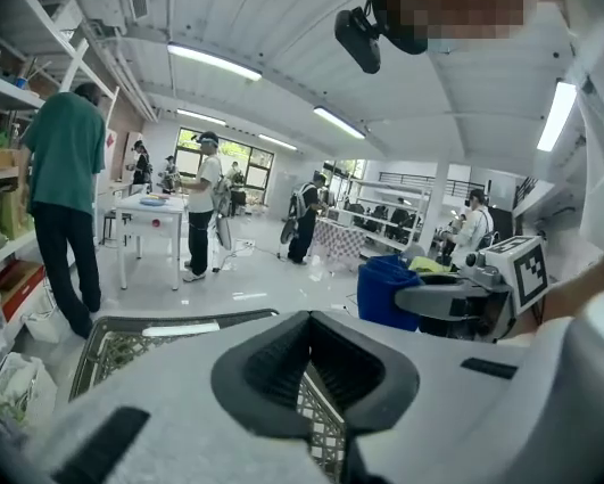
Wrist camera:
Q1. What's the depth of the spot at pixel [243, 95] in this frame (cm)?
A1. About 266.1 cm.

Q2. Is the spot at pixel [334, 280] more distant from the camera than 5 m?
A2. No.

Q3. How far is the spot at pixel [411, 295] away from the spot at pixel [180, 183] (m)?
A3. About 1.792 m.

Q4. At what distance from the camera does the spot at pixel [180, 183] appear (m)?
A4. About 1.322 m.

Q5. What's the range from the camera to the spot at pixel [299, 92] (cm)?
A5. About 214.4 cm.

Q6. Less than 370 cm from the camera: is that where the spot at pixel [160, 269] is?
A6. Yes.

